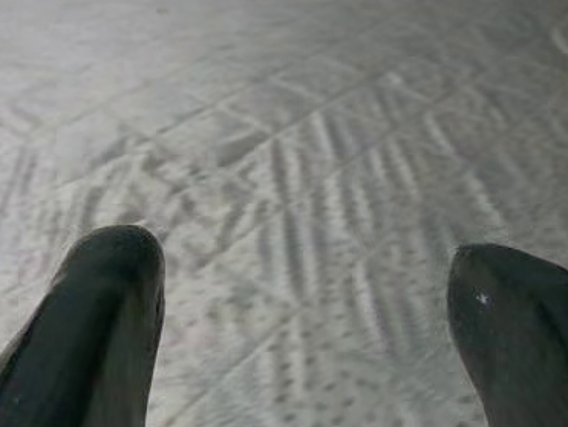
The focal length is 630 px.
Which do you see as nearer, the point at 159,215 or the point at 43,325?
the point at 43,325

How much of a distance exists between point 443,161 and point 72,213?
398mm

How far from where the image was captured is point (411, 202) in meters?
0.631

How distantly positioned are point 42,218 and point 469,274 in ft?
1.856

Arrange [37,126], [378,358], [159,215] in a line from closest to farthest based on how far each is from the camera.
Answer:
[378,358] < [159,215] < [37,126]

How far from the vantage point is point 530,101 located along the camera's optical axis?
0.800 metres

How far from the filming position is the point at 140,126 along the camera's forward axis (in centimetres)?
72.2

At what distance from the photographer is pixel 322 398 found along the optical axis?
454 millimetres

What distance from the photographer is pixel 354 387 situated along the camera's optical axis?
1.517 feet

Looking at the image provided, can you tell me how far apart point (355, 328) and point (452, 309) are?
1.339ft

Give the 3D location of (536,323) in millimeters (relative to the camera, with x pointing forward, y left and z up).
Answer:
(76, -31, -14)

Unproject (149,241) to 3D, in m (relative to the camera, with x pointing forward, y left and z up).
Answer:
(0.095, 0.021, -0.004)

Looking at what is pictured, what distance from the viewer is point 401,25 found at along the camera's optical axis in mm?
957

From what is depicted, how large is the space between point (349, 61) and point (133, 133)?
326mm

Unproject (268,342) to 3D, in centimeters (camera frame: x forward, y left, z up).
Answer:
(49.2, 1.2, -10.3)

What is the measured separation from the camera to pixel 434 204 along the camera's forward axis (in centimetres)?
63.1

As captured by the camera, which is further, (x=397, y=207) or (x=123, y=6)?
(x=123, y=6)

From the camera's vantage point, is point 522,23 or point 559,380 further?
point 522,23

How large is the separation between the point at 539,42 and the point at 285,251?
1.978 ft

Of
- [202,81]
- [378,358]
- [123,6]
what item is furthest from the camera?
[123,6]

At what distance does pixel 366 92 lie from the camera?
2.616ft

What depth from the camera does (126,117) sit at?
2.413ft

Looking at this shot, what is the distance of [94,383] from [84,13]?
98.8 centimetres
